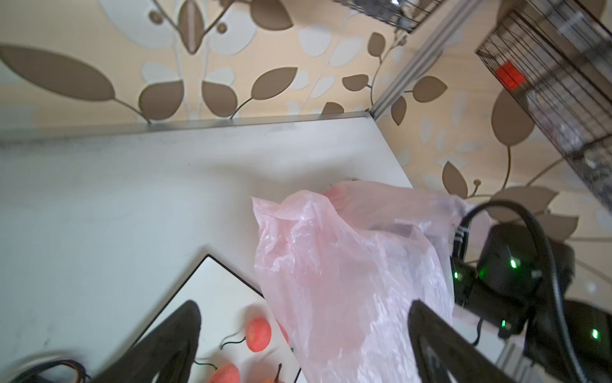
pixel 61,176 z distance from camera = 318 millimetres
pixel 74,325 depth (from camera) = 261 millimetres
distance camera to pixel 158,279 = 314 millimetres
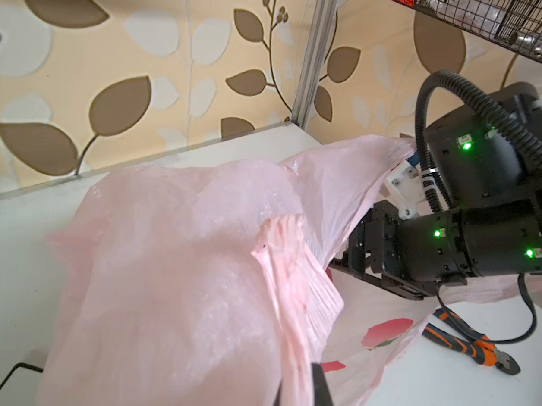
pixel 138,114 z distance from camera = 526 millimetres
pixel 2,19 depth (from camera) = 370 millimetres
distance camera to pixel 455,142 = 177 millimetres
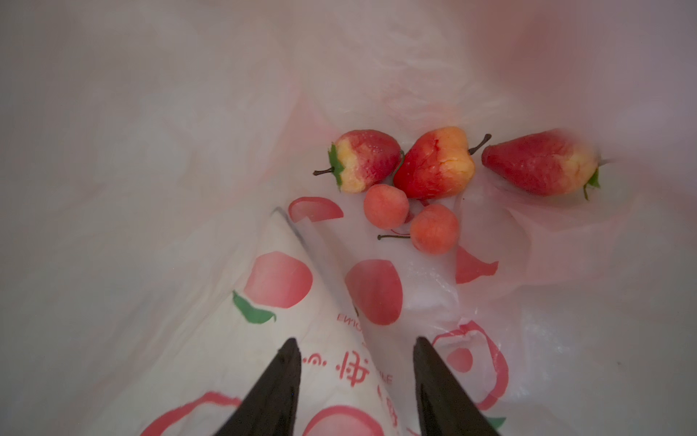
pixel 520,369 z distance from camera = 174 millimetres
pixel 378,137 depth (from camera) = 228 millimetres
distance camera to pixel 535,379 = 169 millimetres
